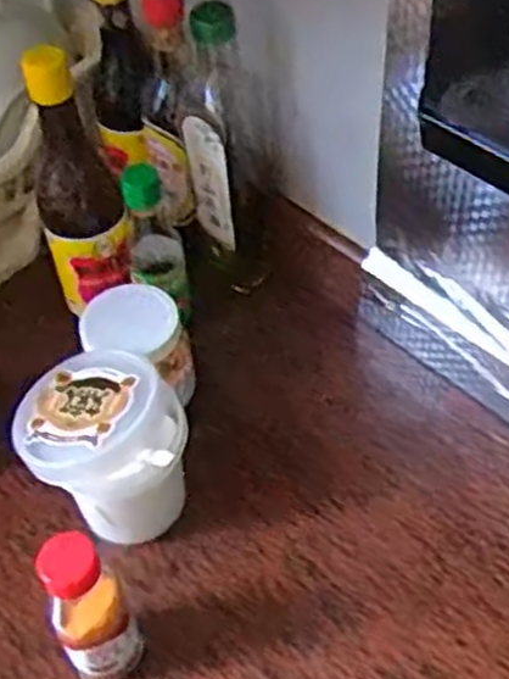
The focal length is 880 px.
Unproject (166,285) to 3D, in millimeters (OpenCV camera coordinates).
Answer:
(-71, -44, 713)

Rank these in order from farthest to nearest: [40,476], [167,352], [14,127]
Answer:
[14,127], [167,352], [40,476]

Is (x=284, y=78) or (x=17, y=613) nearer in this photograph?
(x=17, y=613)

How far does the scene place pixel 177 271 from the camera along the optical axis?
2.327 feet

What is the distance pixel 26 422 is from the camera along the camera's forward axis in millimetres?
603

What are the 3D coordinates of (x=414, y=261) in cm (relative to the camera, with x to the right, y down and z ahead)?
(12.7, -6.2, 68.8)

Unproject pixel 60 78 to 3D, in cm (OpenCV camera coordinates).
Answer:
(-13.3, -17.8, 59.5)

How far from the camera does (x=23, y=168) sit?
0.770 metres

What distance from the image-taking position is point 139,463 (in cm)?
58.3

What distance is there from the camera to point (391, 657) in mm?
586

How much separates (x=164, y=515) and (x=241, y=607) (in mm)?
84

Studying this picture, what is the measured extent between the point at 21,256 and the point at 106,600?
398 millimetres

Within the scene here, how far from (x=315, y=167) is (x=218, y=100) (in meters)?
0.097

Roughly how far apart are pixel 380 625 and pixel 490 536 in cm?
10.4

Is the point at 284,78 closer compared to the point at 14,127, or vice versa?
the point at 284,78

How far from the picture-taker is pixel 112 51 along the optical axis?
0.733 metres

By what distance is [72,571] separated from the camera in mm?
499

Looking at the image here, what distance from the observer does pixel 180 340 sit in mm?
662

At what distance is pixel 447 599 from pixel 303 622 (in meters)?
0.099

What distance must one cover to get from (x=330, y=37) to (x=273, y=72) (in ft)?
0.170

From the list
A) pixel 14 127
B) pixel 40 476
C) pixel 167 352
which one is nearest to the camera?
pixel 40 476

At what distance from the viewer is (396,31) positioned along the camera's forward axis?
1.844 ft

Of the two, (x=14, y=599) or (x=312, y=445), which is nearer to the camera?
(x=14, y=599)
